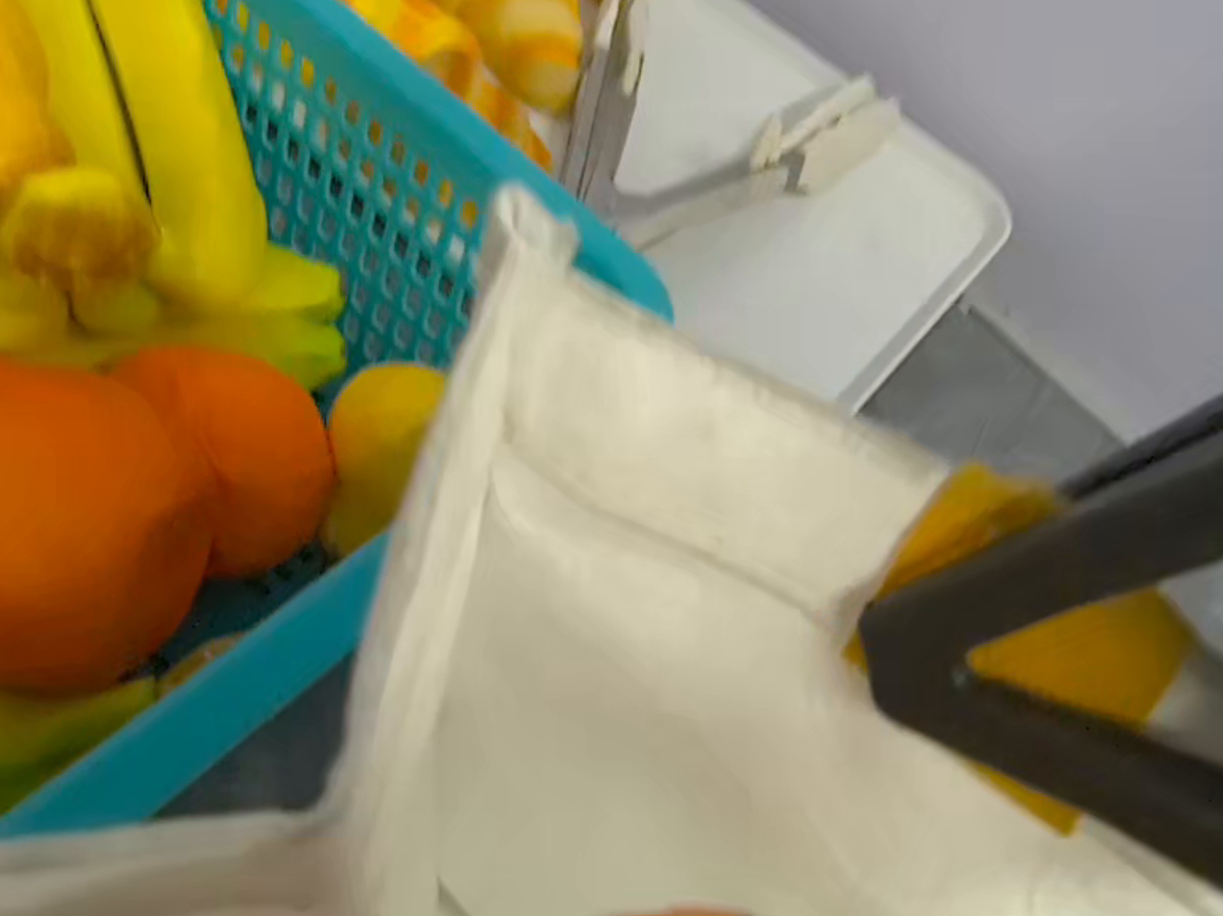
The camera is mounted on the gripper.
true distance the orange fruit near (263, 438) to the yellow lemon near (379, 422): 4 centimeters
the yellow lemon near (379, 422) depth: 33 centimeters
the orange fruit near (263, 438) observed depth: 30 centimeters
